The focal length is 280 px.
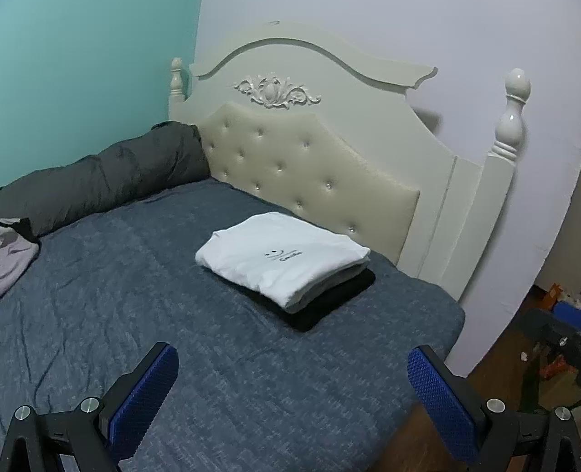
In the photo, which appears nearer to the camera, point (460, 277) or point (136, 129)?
point (460, 277)

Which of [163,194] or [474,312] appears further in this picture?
[163,194]

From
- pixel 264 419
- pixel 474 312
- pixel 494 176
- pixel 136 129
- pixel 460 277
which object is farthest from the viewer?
pixel 136 129

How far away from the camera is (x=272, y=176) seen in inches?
36.47

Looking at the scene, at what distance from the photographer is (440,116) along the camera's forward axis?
0.606 meters

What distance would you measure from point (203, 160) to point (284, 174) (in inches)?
16.45

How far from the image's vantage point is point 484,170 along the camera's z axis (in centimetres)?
48.3

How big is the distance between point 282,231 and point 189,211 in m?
0.447

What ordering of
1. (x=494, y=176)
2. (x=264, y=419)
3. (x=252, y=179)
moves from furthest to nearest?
(x=252, y=179)
(x=494, y=176)
(x=264, y=419)

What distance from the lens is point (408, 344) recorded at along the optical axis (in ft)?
1.554

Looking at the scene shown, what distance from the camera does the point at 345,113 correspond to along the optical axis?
0.687 m

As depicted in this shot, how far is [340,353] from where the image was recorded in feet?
1.524

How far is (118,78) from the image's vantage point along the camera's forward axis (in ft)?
3.275

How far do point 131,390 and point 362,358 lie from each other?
0.450 meters

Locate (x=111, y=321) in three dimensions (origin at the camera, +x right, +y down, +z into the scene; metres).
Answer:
(-0.381, 0.173, 0.496)

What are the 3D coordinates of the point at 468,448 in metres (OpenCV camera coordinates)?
(0.056, 0.064, 0.056)

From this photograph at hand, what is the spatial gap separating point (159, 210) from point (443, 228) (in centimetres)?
89.8

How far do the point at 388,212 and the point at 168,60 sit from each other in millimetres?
1280

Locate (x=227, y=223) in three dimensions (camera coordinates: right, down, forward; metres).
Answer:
(-0.197, -0.042, 0.877)

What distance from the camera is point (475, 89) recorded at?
51.3 centimetres

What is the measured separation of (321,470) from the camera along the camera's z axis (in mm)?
281

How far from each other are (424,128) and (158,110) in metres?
1.250
